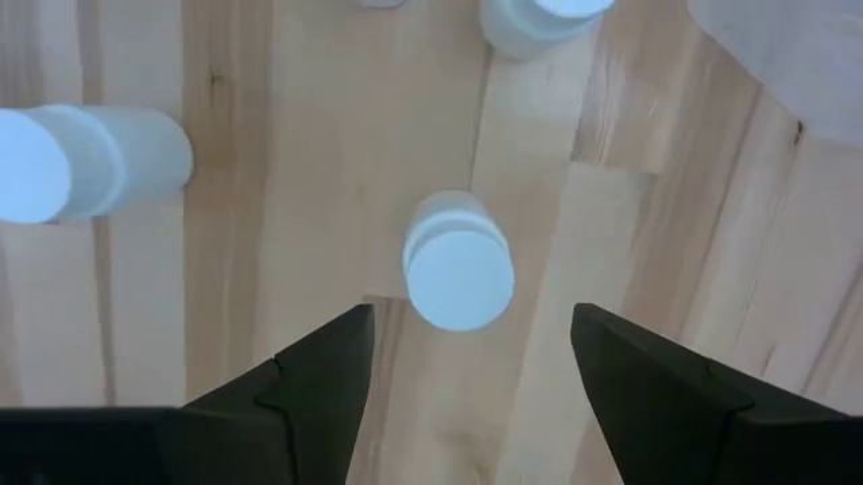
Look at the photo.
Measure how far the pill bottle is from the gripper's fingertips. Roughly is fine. approximately 35 mm
